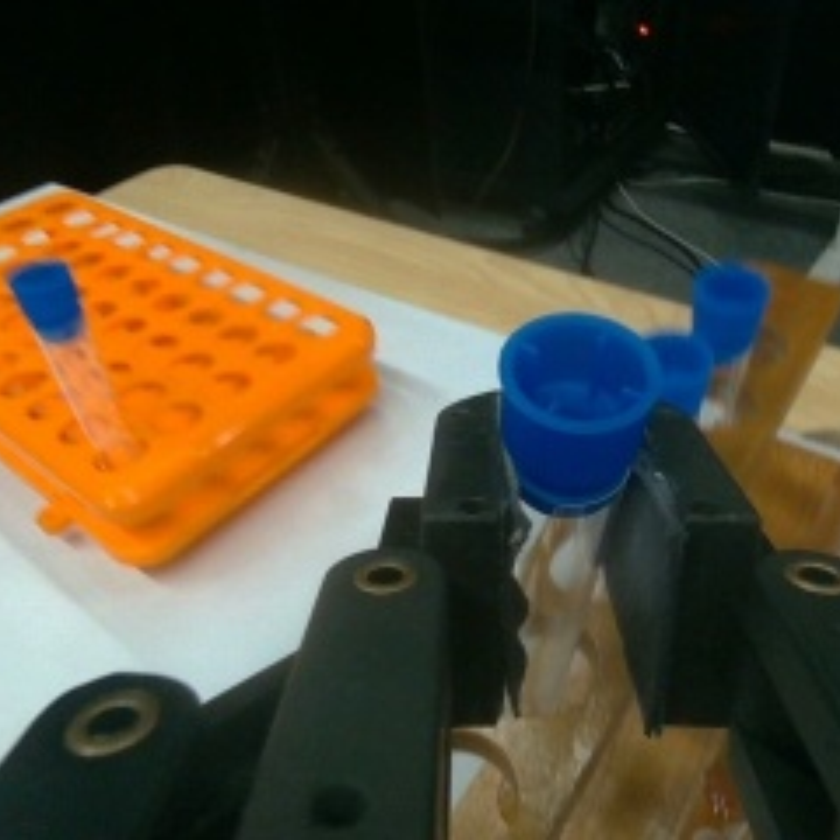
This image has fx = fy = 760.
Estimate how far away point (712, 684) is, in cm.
7.6
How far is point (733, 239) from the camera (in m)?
1.689
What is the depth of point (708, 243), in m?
1.687
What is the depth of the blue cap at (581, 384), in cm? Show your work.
Physical size ≈ 1.9 cm
Edge pixels: (581, 316), (581, 509)
Size in pixels = 509 - 316 = 193 px
Depth = focal length · physical size / size in pixels = 760 · 1.9 / 193 = 7.5 cm
